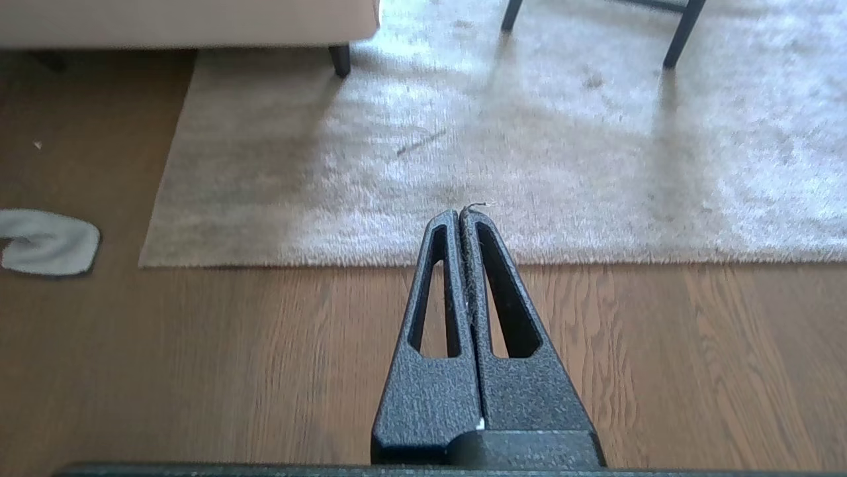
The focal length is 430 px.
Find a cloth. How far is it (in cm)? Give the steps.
Position in the image: (46, 242)
Opposite edges: (45, 275), (51, 213)
Size in pixels = √((51 − 45)² + (275 − 213)²) = 62 px
Real size ≈ 11.2 cm
Distance = focal length × real size ÷ size in pixels = 430 × 11.2 ÷ 62 = 77.7 cm
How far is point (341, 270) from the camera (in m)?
0.76
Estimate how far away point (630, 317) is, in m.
0.72
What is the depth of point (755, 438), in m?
0.64
